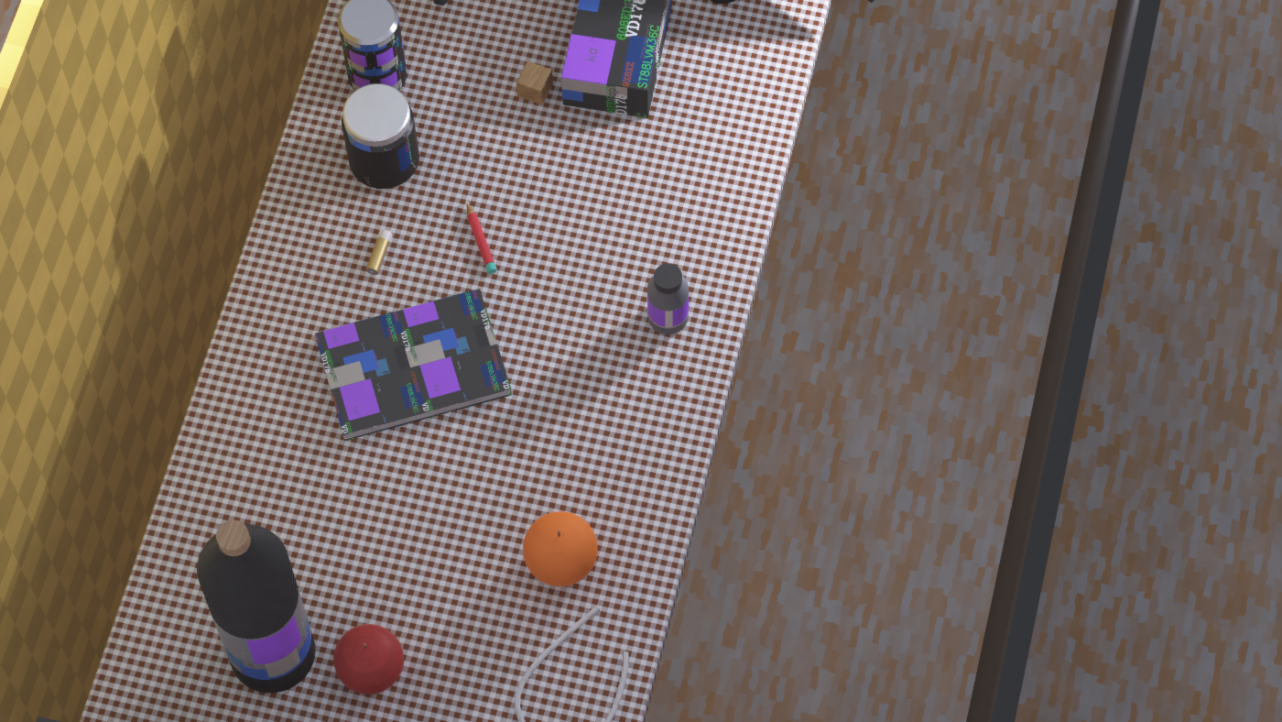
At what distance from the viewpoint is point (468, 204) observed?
10.757ft

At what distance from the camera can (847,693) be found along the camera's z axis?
386.3 centimetres

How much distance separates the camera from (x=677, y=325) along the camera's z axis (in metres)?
3.201

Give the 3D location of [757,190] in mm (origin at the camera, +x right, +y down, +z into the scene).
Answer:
(128, -188, 3292)

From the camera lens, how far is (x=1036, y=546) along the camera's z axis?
2.690 metres

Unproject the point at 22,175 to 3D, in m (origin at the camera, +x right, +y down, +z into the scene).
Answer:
(-0.602, -0.180, 2.916)

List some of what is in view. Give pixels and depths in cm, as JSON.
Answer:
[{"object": "pen", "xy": [481, 240], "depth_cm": 325.5}]

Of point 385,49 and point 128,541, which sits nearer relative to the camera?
point 385,49

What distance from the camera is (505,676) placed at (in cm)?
304.7

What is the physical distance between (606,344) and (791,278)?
95.4 cm

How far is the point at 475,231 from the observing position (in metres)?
3.261

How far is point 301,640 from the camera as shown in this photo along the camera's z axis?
297.9cm

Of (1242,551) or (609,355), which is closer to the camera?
(609,355)

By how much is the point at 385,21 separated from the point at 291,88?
0.653 meters

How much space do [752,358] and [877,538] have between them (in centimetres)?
31.0

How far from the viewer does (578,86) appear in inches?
129.87

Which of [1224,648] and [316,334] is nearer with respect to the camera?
[316,334]

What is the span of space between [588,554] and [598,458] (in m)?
0.143
